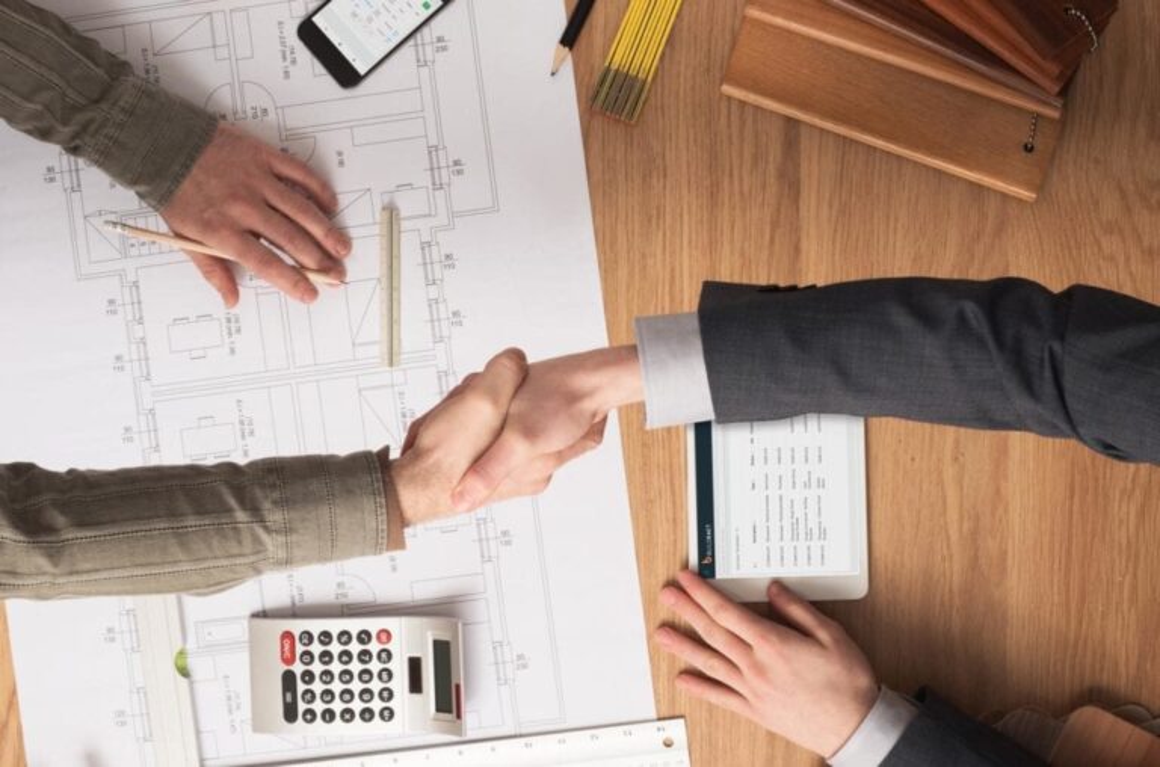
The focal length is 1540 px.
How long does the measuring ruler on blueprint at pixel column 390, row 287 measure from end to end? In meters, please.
close to 0.13 meters
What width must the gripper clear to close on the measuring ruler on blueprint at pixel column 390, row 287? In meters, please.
Something like 0.02 meters.
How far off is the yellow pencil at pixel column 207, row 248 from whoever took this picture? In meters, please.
About 1.20 meters.
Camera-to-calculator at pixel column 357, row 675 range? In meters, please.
Maybe 1.21 meters.
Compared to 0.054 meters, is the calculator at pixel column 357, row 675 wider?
Yep
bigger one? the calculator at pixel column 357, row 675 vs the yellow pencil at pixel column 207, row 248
I think the yellow pencil.
